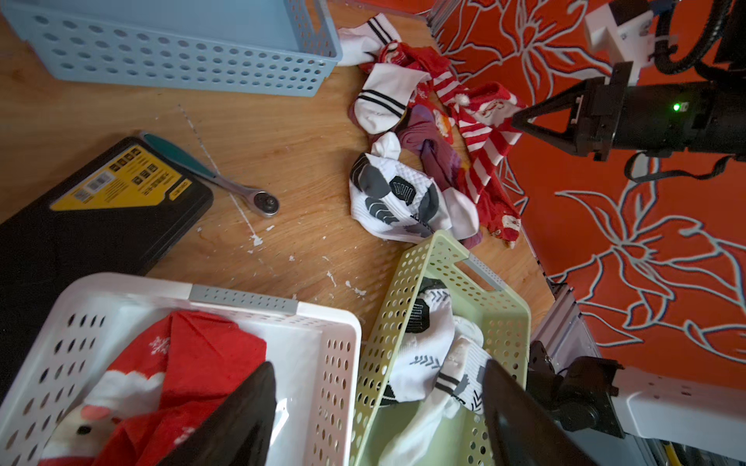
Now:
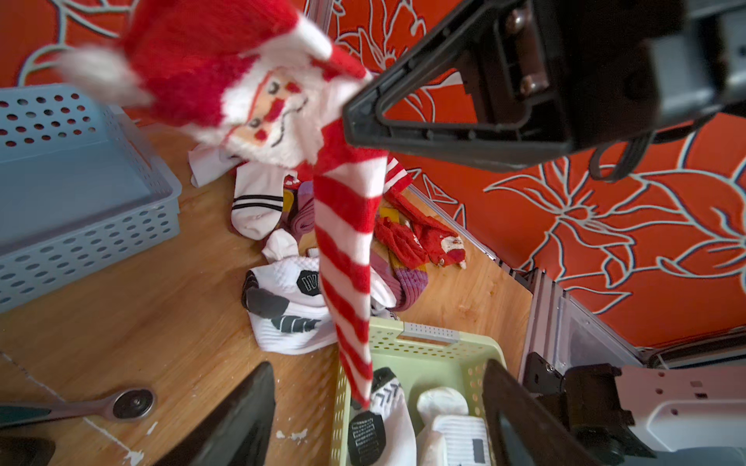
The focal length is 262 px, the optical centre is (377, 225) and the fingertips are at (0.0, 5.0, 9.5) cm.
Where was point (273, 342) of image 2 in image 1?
[363, 216]
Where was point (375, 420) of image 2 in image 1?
[424, 308]
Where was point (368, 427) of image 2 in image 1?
[418, 311]
